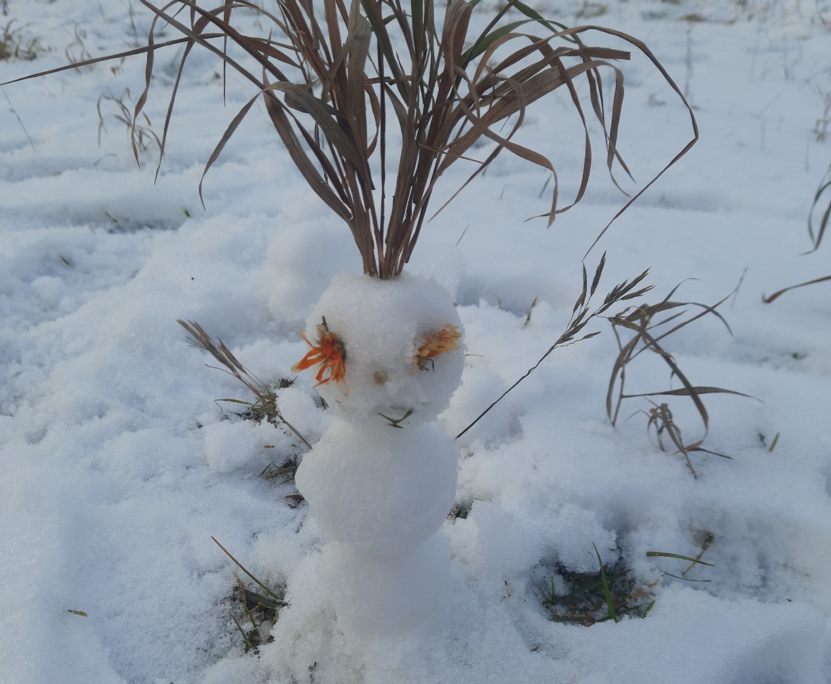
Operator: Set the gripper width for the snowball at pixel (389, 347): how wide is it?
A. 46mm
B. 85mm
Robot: B
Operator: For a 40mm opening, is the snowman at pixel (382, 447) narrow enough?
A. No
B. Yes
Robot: A
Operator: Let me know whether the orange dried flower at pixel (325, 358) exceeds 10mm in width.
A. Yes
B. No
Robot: A
